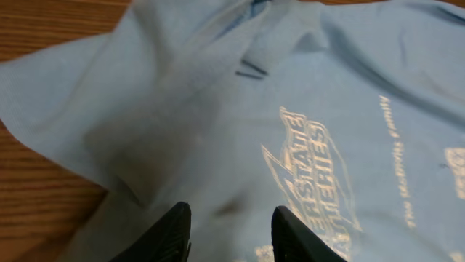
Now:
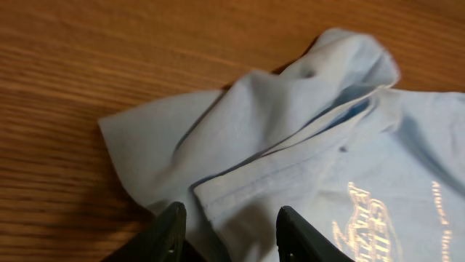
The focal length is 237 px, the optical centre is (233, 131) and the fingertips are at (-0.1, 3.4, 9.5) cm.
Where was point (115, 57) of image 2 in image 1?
[4, 15]
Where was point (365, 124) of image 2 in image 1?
[268, 35]
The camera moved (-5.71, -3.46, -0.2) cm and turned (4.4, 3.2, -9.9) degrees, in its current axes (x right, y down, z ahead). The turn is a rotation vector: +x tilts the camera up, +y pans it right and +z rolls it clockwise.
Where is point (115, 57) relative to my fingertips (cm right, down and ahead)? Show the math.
In image 1: (4, 15)
Lens distortion: small
Corrected for the turn = (4, 15) rotated by (-4.4, -3.2, 9.9) degrees = (10, -7)
Shift in x = 10 - 115 = -105 px
Pixels from centre = 10 - 233 = -223 px
Depth = (focal length · move right - pixels from centre · move ahead) / shift = (237 · (-5.71) - (-223) · (-0.2)) / (-105) = (-1353.27 - 44.6) / (-105) = -1397.87 / (-105) = 13.3 cm
Right of the camera = (x - centre x) · depth / focal length = (115 - 233) · 13.3 / 237 = -6.6 cm
Down from the camera = (y - centre y) · depth / focal length = (57 - 131) · 13.3 / 237 = -4.2 cm
Offset = (right, down, depth) - fingertips = (-6.6, -4.2, 13.3) - (-0.1, 3.4, 9.5) = (-6.5, -7.6, 3.8) cm
Is that point where the fingertips would close? no
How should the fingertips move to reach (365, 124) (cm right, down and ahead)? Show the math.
In image 1: (268, 35)
Lens distortion: small
Corrected for the turn = (268, 35) rotated by (-4.4, -3.2, 9.9) degrees = (268, 62)
Shift in x = 268 - 365 = -97 px
Pixels from centre = 268 - 233 = 35 px
Depth = (focal length · move right - pixels from centre · move ahead) / shift = (237 · (-5.71) - 35 · (-0.2)) / (-97) = (-1353.27 - (-7)) / (-97) = -1346.27 / (-97) = 13.9 cm
Right of the camera = (x - centre x) · depth / focal length = (365 - 233) · 13.9 / 237 = 7.7 cm
Down from the camera = (y - centre y) · depth / focal length = (124 - 131) · 13.9 / 237 = -0.4 cm
Offset = (right, down, depth) - fingertips = (7.7, -0.4, 13.9) - (-0.1, 3.4, 9.5) = (7.8, -3.8, 4.4) cm
Is that point where the fingertips would close? no
